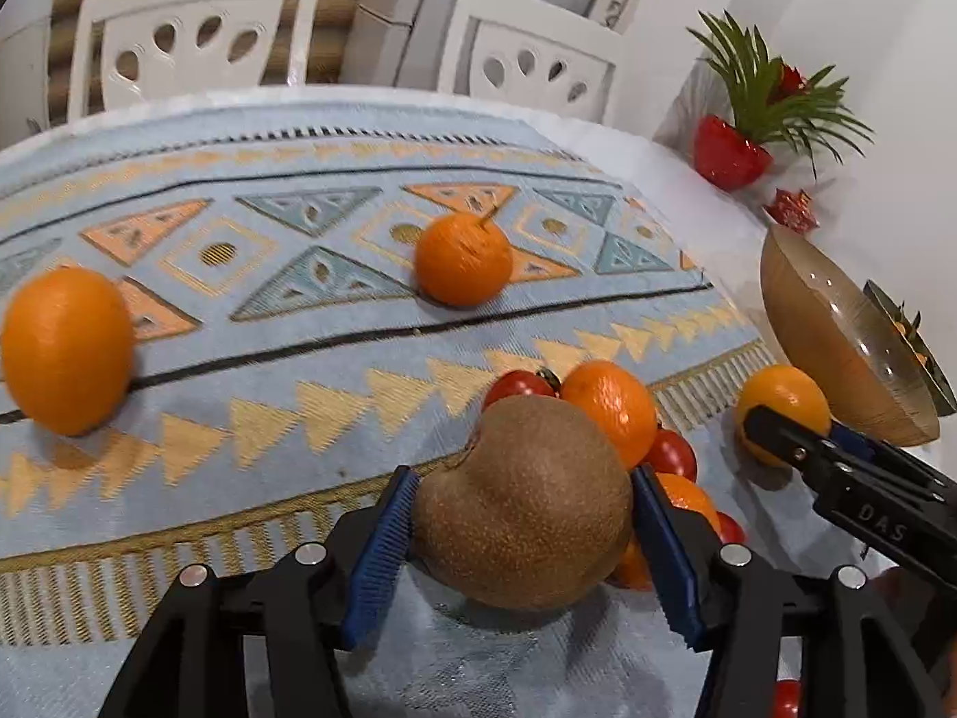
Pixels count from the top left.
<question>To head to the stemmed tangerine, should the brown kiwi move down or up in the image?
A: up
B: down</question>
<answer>A</answer>
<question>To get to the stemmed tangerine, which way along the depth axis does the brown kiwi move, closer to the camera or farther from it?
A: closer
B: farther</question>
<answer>B</answer>
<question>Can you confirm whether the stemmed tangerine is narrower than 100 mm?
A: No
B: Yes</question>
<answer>B</answer>
